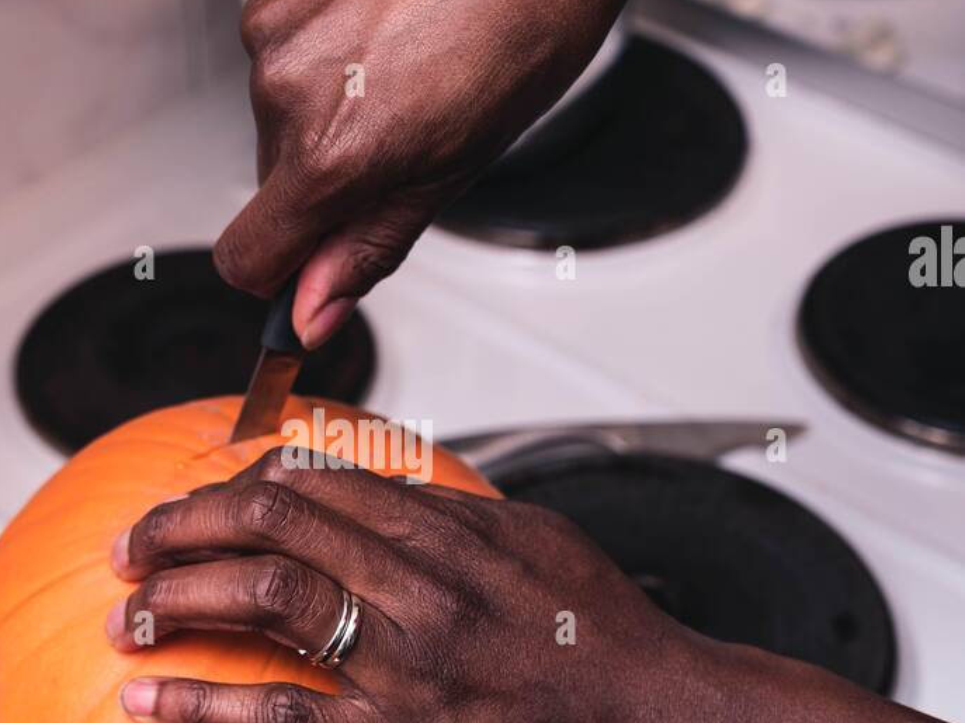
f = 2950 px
distance camera the carving knife at (271, 372)
(Unit: meters)
Answer:
1.010 metres.
What distance is the surface at (309, 675) from the camera at in meters?
Answer:
0.948 metres.
Would you say the surface at (499, 553) lies more than 0.6 metres from where the camera is? Yes or no?
Answer:
Yes.
